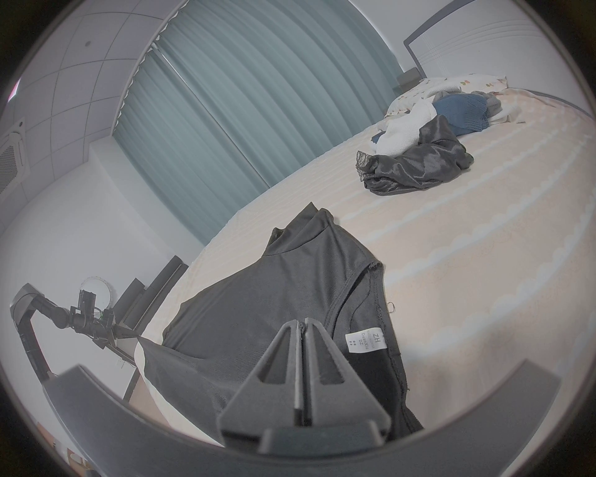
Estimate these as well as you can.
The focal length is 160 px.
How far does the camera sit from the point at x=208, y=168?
roughly 1.594 m
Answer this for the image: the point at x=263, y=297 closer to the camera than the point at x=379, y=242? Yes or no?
no
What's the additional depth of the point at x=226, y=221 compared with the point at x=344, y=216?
roughly 1.739 m
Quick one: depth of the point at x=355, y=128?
roughly 1.195 m
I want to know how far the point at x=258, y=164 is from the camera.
roughly 1.505 m
